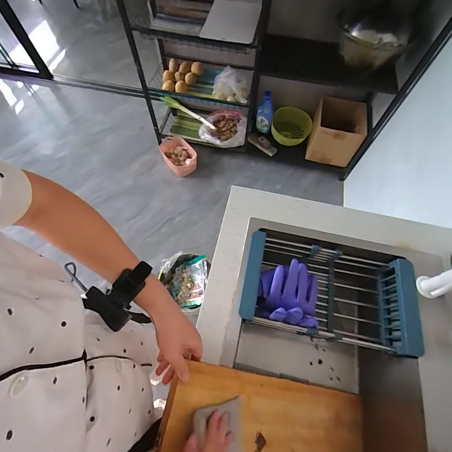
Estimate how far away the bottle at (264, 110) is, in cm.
145.9
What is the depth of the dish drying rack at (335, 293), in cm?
56.2
